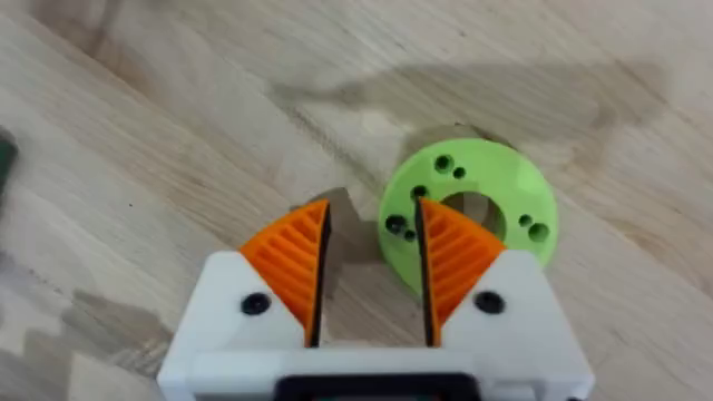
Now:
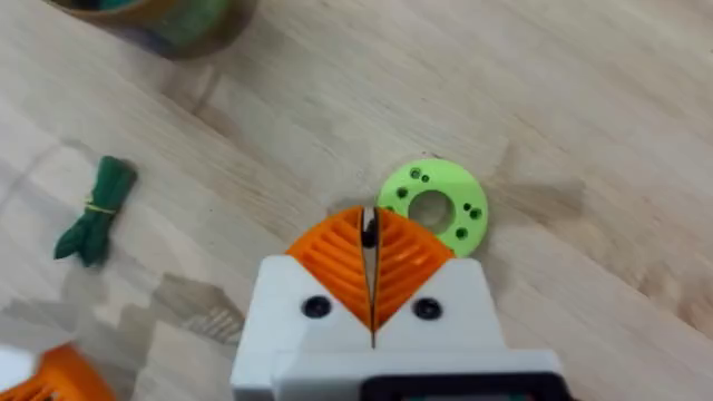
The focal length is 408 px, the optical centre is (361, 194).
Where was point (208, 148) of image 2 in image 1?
[117, 110]
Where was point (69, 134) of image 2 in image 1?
out of view
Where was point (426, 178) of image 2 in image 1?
[460, 173]
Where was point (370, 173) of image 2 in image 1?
[370, 154]
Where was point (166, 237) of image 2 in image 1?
[71, 242]
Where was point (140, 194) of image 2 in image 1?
[25, 176]
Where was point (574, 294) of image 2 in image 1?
[671, 344]
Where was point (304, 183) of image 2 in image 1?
[267, 168]
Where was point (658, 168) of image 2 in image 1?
out of view
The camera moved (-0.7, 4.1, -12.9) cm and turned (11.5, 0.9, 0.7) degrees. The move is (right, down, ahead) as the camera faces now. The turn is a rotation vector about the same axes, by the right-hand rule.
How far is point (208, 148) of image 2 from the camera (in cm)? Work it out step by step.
Match in image 1: (117, 110)
Lens distortion: small
Without the rotation = (117, 110) rotated by (-11.5, -0.9, -0.7) degrees = (113, 196)
Parallax in x = 113 - 208 = -95 px
Pixels from centre = 113 - 361 = -248 px
Depth = (focal length * move right - pixels from centre * move ahead) / parallax = (408 * (-0.7) - (-248) * (-12.9)) / (-95) = (-285.6 - 3199.2) / (-95) = -3484.8 / (-95) = 36.7 cm
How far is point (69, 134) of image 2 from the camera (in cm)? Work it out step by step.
Match in image 1: out of view, so can't triangulate
Estimated depth: about 37.4 cm
